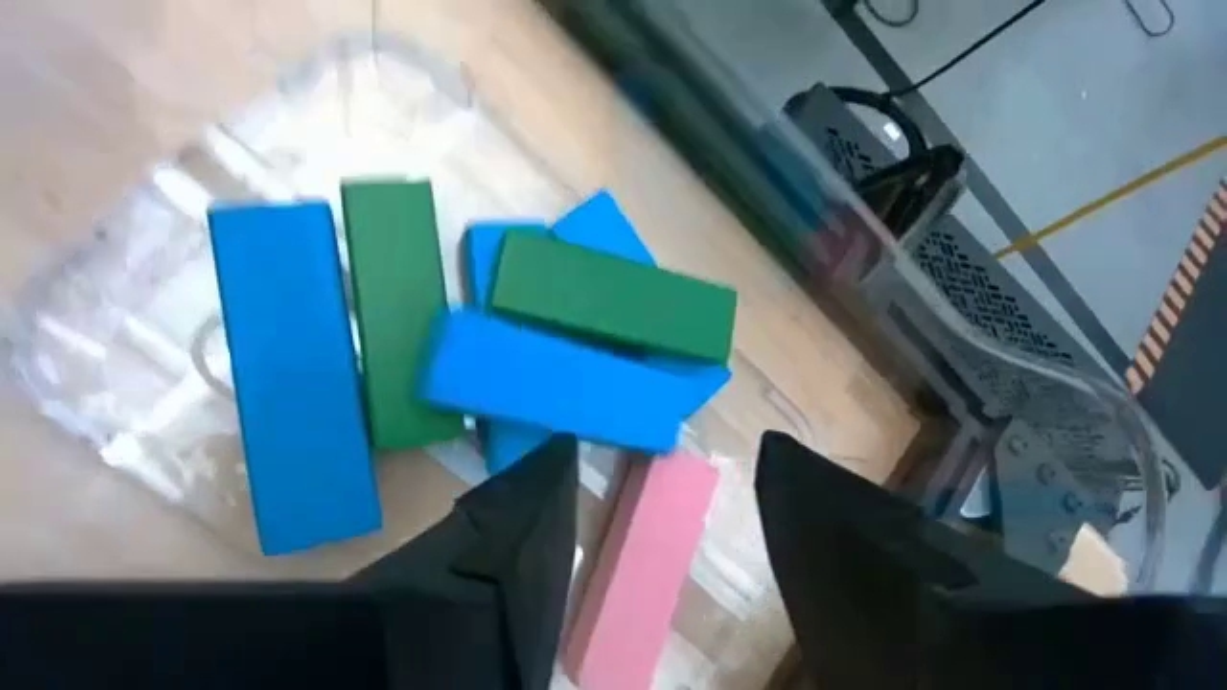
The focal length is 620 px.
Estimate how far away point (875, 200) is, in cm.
24.4
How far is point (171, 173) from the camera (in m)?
0.168
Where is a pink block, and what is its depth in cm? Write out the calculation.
Position in the image: (620, 631)
Opposite edges: (599, 558), (679, 586)
Apparent size = √((679 - 599)² + (586 - 558)²) = 85 px
Actual size ≈ 2.7 cm
Distance = focal length · actual size / apparent size = 620 · 2.7 / 85 = 19.7 cm
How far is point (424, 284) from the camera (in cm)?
17.2
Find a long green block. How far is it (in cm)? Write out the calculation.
Position in the image: (620, 303)
Opposite edges: (498, 268), (731, 333)
Apparent size = √((731 - 498)² + (333 - 268)²) = 242 px
Actual size ≈ 7.3 cm
Distance = focal length · actual size / apparent size = 620 · 7.3 / 242 = 18.7 cm
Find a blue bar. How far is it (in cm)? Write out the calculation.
Position in the image: (275, 240)
Opposite edges: (268, 206), (322, 541)
Apparent size = √((322 - 268)² + (541 - 206)²) = 339 px
Actual size ≈ 8.8 cm
Distance = focal length · actual size / apparent size = 620 · 8.8 / 339 = 16.1 cm
